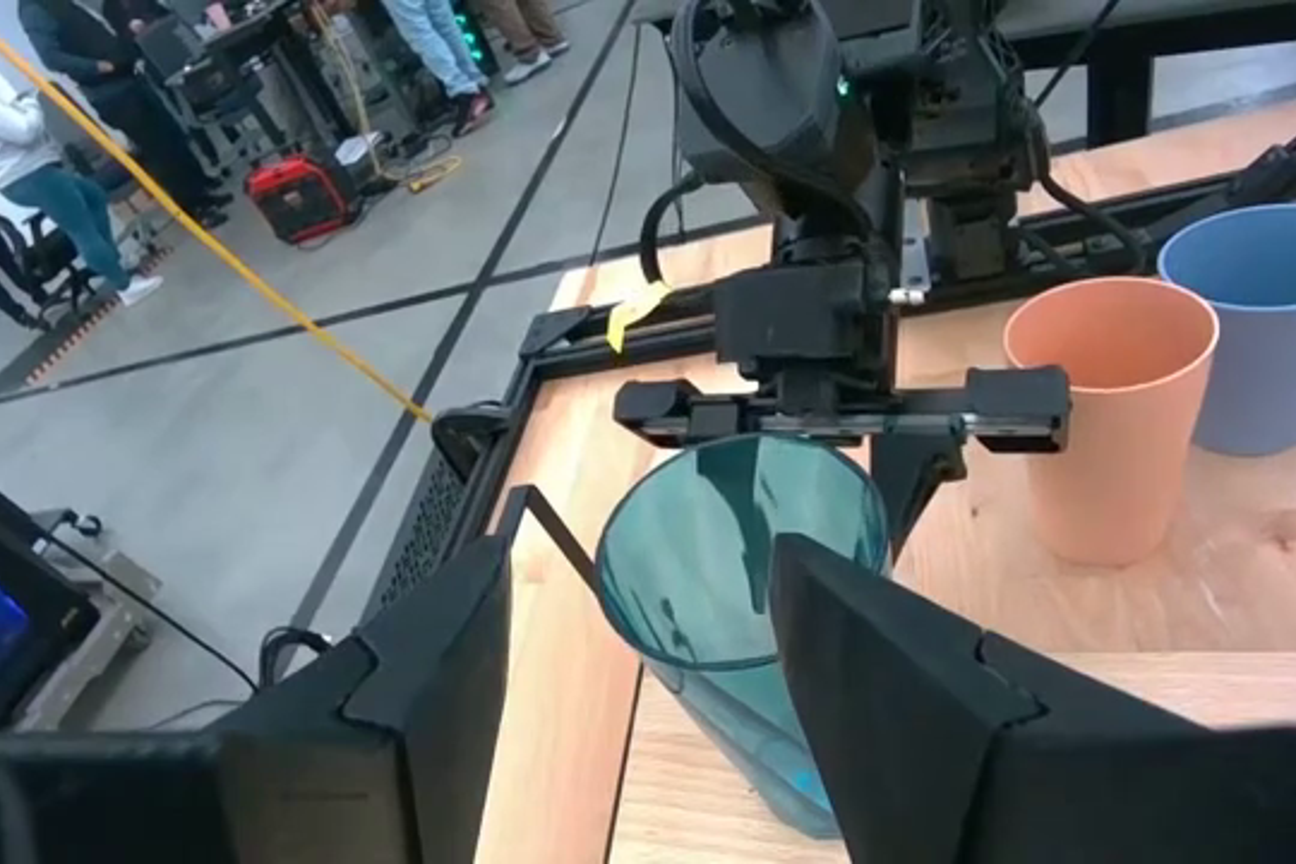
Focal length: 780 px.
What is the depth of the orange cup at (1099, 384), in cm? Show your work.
Actual size ≈ 13.7 cm
Endpoints: (1058, 552), (1125, 279)
Size in pixels = √((1125 - 1058)² + (552 - 279)²) = 281 px
Distance = focal length × actual size / size in pixels = 780 × 13.7 / 281 = 38.0 cm
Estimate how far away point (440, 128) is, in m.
4.662
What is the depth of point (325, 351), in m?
3.022
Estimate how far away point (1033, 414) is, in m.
0.267
